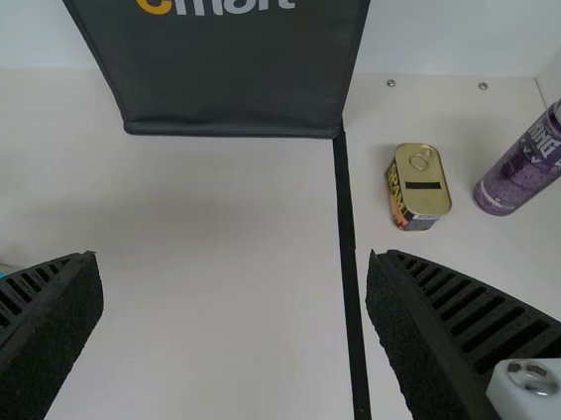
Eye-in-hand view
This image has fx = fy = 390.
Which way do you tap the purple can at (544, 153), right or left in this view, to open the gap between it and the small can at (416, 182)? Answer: right
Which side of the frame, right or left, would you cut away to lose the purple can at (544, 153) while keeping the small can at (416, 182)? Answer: right
